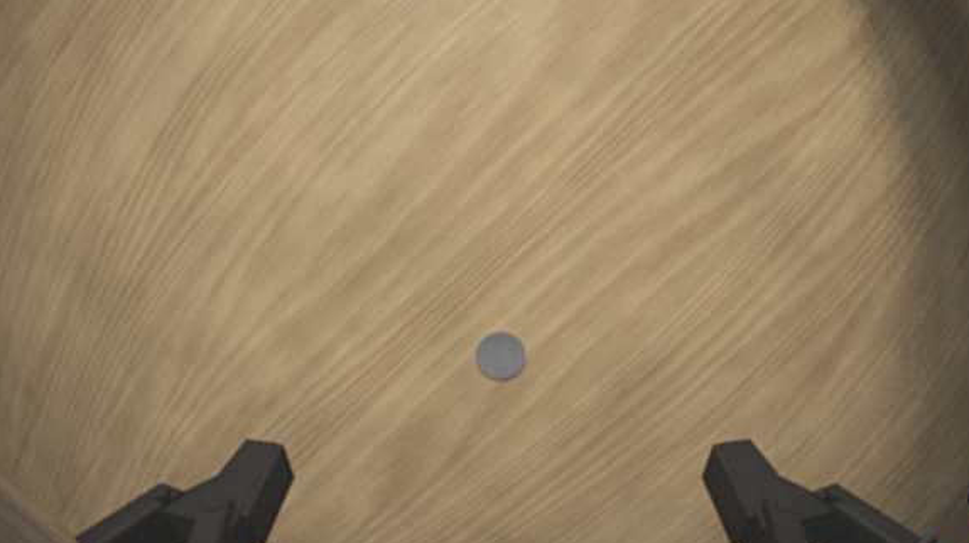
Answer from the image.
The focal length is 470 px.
The coin near <500, 354> sits 0.088 m from the gripper's fingertips.
The TCP must translate sideways to align with the surface at <5, 319>, by 0.324 m left.
From the fingertips, the distance to the surface at <500, 338> comes to 0.089 m.
